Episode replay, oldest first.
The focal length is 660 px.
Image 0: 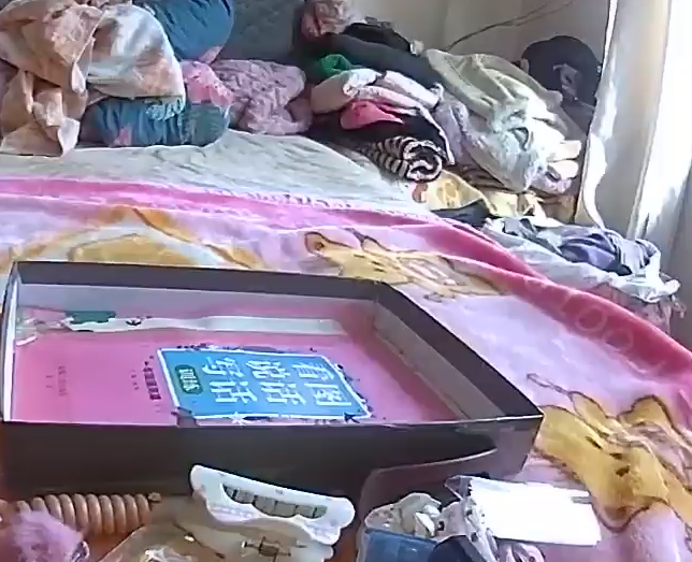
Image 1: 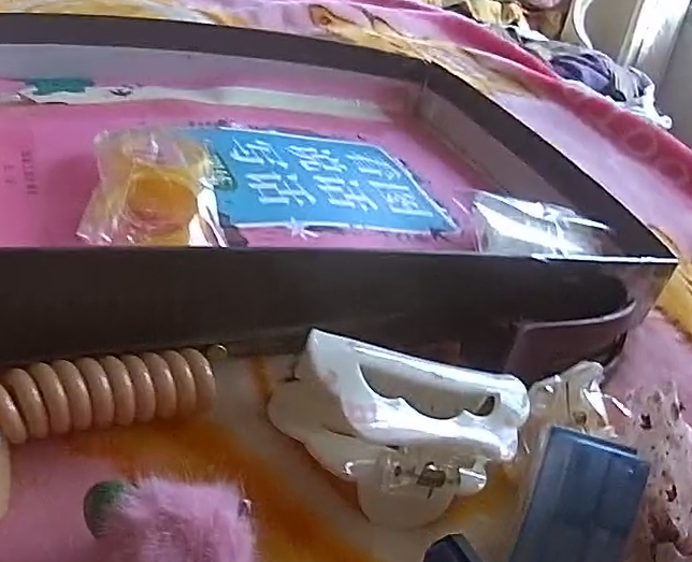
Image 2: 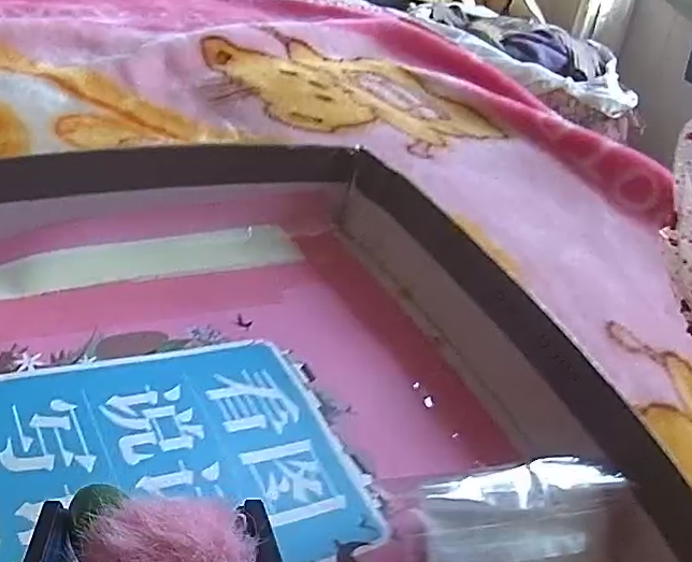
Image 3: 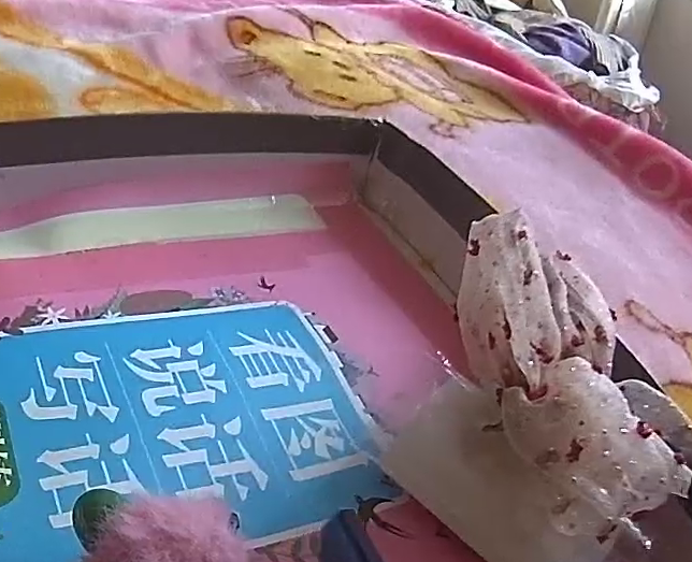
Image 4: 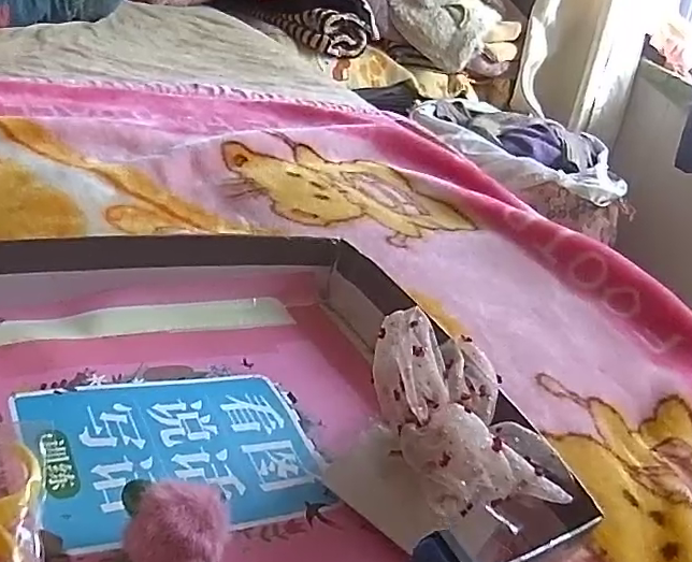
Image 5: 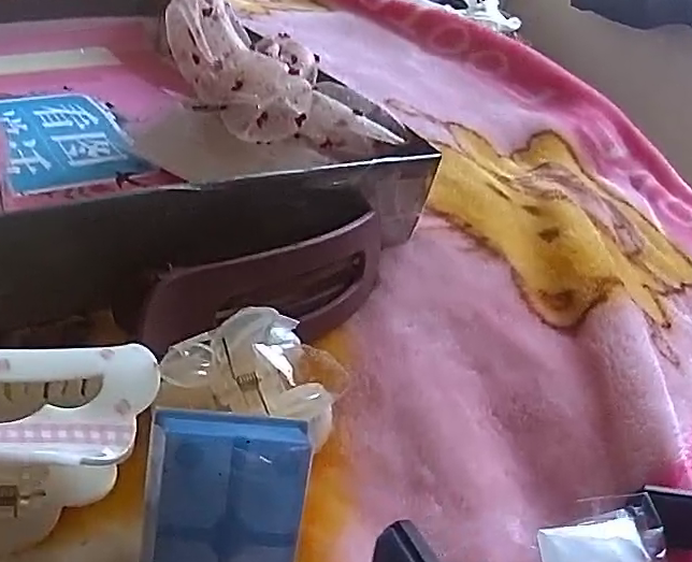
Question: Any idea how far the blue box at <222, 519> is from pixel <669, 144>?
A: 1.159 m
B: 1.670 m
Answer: B

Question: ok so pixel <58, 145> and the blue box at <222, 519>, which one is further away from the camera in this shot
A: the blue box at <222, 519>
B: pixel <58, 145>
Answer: B

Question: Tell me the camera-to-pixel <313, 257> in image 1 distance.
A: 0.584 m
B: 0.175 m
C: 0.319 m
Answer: B

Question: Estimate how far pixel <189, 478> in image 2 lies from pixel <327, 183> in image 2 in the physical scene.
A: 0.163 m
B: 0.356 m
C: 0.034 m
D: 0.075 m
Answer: A

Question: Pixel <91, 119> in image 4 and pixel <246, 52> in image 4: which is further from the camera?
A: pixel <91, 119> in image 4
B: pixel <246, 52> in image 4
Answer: B

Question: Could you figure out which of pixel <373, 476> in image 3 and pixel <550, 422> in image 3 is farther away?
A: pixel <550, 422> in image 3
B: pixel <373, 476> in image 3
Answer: B

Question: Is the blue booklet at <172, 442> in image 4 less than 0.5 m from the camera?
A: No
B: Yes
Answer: B

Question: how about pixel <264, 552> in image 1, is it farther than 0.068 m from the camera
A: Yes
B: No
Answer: A

